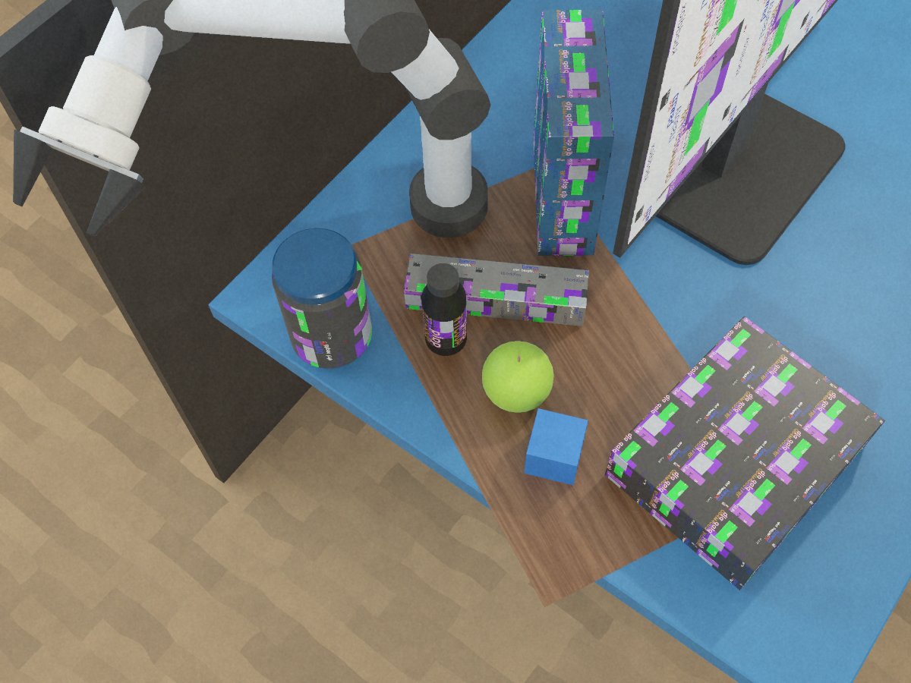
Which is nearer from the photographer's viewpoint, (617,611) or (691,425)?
(691,425)

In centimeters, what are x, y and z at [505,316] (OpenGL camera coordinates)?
(5.2, 2.6, -110.7)

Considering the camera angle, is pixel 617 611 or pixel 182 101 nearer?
pixel 182 101

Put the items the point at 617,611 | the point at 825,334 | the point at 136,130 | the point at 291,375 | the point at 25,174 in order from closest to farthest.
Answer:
the point at 25,174 → the point at 825,334 → the point at 136,130 → the point at 617,611 → the point at 291,375

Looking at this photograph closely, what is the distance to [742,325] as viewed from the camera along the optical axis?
103.3 cm

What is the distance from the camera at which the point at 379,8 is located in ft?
2.832

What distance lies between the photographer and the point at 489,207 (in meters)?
1.180

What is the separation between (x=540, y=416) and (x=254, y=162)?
61.0 cm

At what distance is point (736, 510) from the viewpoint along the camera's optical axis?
942 millimetres

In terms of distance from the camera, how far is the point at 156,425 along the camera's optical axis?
1915 millimetres

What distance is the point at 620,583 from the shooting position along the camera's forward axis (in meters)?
0.974

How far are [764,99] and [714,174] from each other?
129 mm

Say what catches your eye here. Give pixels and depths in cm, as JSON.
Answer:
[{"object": "bottle", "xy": [444, 310], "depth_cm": 101.6}]

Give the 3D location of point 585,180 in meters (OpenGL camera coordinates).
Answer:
(0.126, 0.155, -1.033)

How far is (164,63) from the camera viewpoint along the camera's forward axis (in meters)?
1.156

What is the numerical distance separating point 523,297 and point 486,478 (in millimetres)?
189

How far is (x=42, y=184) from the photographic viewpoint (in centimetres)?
218.3

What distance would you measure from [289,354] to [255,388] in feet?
2.256
